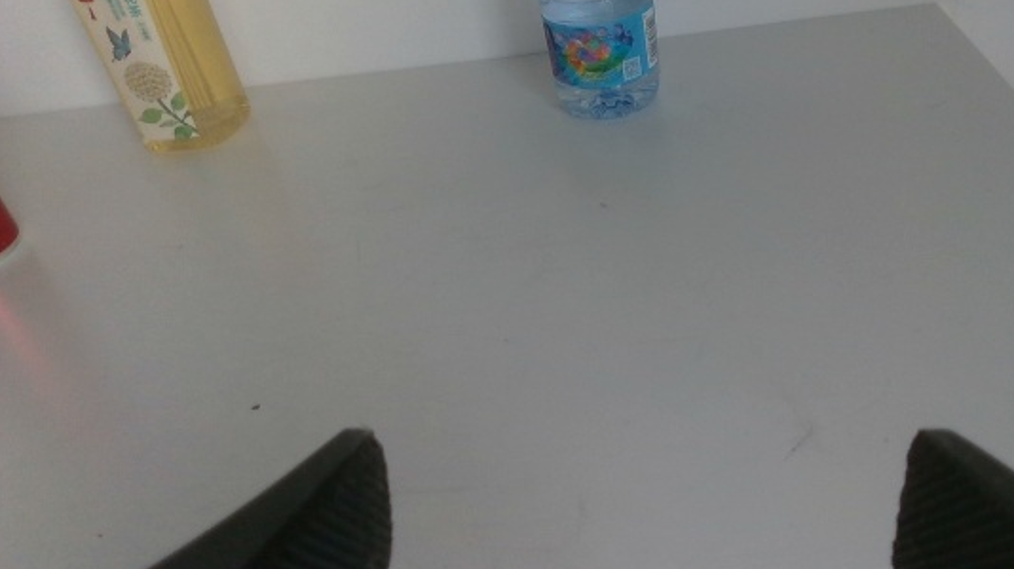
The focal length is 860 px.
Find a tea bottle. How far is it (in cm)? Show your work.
Position in the image: (147, 38)
Endpoints: (96, 47), (209, 3)
Size in pixels = √((209 - 96)² + (47 - 3)²) = 121 px
Physical size ≈ 7.1 cm
Distance from the camera = focal length × physical size / size in pixels = 860 × 7.1 / 121 = 50.5 cm
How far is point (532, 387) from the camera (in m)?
0.337
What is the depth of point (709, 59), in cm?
56.9
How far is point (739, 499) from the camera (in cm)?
28.3
